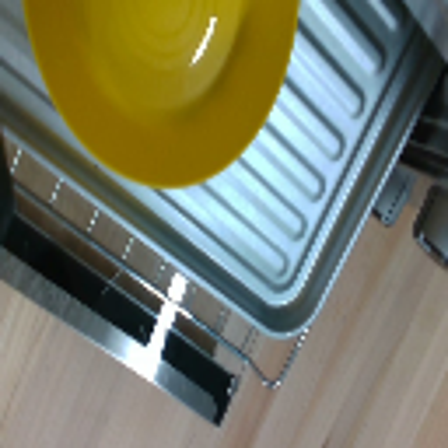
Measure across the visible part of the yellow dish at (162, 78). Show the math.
True size ≈ 10.2 cm
Edge pixels: (50, 94), (278, 94)
Apparent size = 278 - 50 = 228 px
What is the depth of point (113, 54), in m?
0.22
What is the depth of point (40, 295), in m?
0.29
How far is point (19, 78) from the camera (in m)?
0.22
